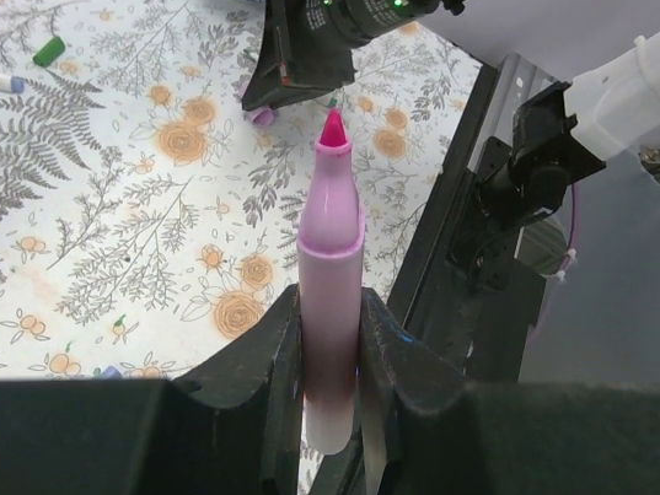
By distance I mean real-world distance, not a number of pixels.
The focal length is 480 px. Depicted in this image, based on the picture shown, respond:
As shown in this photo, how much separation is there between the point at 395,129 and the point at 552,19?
0.993ft

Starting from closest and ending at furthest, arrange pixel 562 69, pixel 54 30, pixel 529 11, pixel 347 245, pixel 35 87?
pixel 347 245 < pixel 35 87 < pixel 54 30 < pixel 529 11 < pixel 562 69

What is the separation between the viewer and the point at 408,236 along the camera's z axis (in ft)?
1.577

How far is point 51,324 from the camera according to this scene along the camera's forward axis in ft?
1.109

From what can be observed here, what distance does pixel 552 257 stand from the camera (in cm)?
53.7

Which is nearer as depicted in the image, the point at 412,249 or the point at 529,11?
the point at 412,249

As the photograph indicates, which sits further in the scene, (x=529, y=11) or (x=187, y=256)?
(x=529, y=11)

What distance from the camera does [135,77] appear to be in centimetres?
45.2

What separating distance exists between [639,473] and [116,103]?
0.478 metres

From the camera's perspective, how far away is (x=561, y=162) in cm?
41.9

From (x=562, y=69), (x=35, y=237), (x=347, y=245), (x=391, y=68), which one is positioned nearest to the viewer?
(x=347, y=245)

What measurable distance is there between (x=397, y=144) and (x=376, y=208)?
9.4 cm

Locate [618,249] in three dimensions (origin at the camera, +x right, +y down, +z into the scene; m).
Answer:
(0.357, 0.003, 0.586)

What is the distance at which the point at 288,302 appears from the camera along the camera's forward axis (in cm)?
12.4

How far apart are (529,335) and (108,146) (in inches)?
17.00

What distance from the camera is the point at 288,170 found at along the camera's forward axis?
0.466 m

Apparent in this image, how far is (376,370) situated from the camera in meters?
0.086

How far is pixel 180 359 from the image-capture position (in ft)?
1.174

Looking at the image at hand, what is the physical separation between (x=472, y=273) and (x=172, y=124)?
0.322 meters

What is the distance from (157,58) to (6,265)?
24.5 centimetres

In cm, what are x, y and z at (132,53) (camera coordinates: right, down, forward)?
(-19.2, -18.9, 46.3)

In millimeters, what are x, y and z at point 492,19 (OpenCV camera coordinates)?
(227, -320, 661)

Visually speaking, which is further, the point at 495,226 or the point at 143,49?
the point at 495,226
